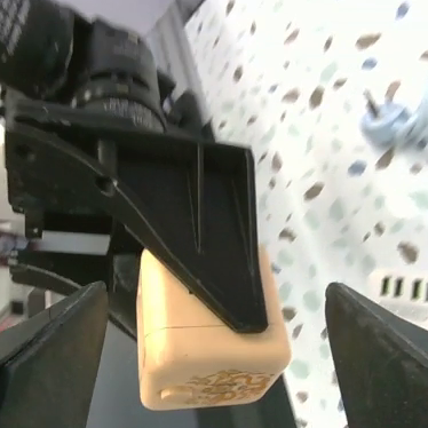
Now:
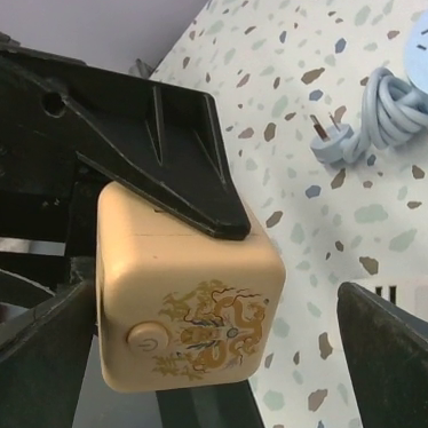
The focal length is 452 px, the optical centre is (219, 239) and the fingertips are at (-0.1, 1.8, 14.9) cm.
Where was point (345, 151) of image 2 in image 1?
[396, 136]
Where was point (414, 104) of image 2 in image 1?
out of view
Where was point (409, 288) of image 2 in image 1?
out of view
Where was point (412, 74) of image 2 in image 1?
out of view
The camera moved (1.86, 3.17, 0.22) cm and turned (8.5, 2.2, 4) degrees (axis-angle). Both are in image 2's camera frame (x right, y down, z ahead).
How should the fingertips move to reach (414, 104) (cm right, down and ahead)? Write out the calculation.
In image 1: out of view, so can't triangulate
Depth by eye ≈ 31.5 cm
Right of the camera = (x − centre x) × depth / focal length = (414 − 219) × 31.5 / 452 = 13.6 cm
Down from the camera = (y − centre y) × depth / focal length = (104 − 239) × 31.5 / 452 = -9.4 cm
Offset = (right, down, depth) − fingertips = (13.6, -9.4, 31.5) − (-0.1, 1.8, 14.9) = (13.7, -11.2, 16.6) cm
Between the fingers? no
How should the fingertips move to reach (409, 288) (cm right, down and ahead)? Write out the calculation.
In image 1: out of view, so can't triangulate
Depth by eye ≈ 27.9 cm
Right of the camera = (x − centre x) × depth / focal length = (409 − 219) × 27.9 / 452 = 11.7 cm
Down from the camera = (y − centre y) × depth / focal length = (288 − 239) × 27.9 / 452 = 3.0 cm
Offset = (right, down, depth) − fingertips = (11.7, 3.0, 27.9) − (-0.1, 1.8, 14.9) = (11.8, 1.2, 13.0) cm
Between the fingers? no
